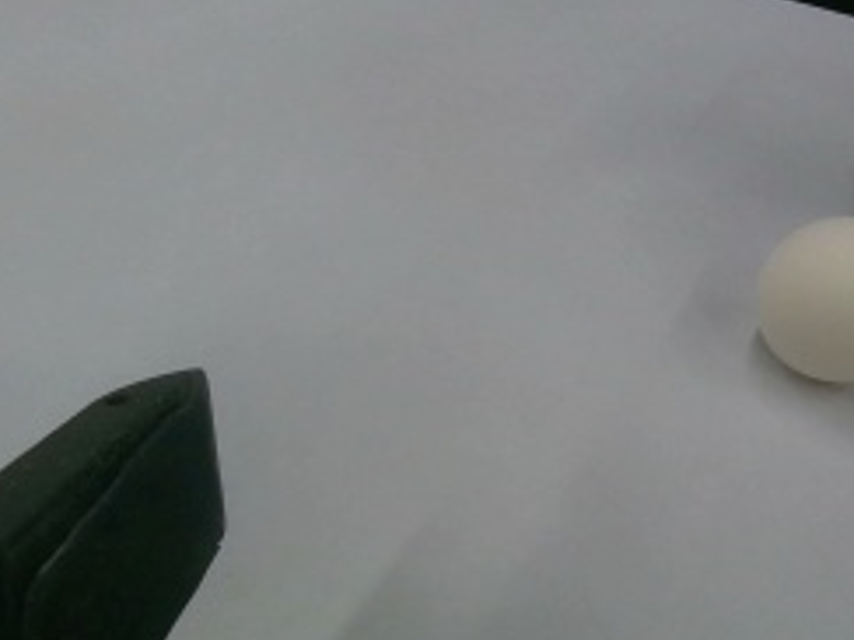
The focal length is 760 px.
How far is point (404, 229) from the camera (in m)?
0.223
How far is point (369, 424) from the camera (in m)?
0.169
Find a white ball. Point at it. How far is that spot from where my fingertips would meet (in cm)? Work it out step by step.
Where the fingertips would meet: at (558, 400), depth ≈ 11.4 cm
White ball: at (845, 274), depth ≈ 16.9 cm
Forward = object depth - fingertip depth = 16.9 - 11.4 = 5.5 cm
Right of the fingertips ≈ 6.9 cm
Down from the fingertips ≈ -2.4 cm
Distance = sqrt(forward^2 + right^2 + down^2) = sqrt(5.5^2 + 6.9^2 + (-2.4)^2) = 9.1 cm
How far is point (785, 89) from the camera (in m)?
0.326
